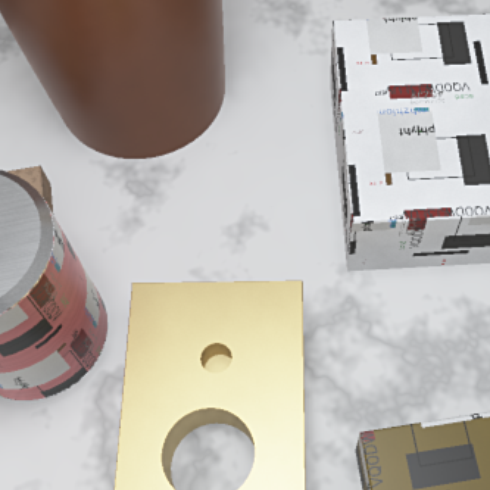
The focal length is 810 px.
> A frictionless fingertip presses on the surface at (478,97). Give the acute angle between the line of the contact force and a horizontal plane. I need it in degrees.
90
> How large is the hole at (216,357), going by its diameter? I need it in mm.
15
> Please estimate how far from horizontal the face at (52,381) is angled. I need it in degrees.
90
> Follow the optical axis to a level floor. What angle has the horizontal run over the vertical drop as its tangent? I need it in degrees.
27
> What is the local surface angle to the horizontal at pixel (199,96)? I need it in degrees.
86
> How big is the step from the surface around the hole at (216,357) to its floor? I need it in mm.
18
